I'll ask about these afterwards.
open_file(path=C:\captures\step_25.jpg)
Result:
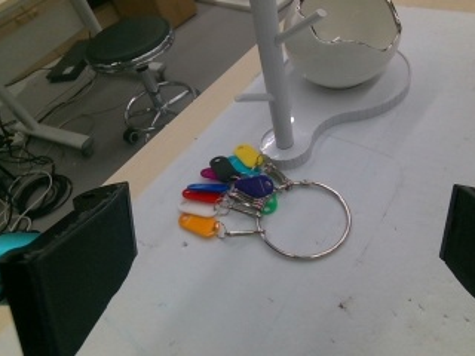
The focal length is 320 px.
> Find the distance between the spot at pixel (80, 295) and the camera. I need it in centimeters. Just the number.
6.7
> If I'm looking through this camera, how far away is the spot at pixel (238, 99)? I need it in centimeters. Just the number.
26.6
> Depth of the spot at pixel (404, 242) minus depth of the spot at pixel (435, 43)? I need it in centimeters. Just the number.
-16.9
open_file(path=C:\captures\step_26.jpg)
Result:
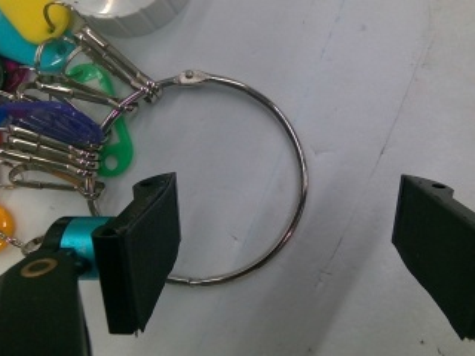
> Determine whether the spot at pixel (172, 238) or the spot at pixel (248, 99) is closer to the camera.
spot at pixel (172, 238)
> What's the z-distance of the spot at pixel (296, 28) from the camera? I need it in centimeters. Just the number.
12.7
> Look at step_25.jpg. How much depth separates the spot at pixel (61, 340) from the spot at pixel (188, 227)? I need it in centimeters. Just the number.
26.2
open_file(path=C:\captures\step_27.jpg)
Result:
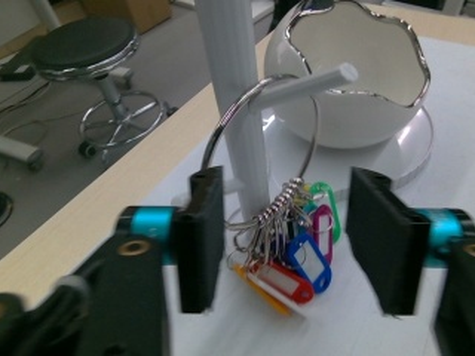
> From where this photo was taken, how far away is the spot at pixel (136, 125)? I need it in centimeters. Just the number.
123.6
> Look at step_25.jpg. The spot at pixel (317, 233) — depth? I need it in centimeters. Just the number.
29.0
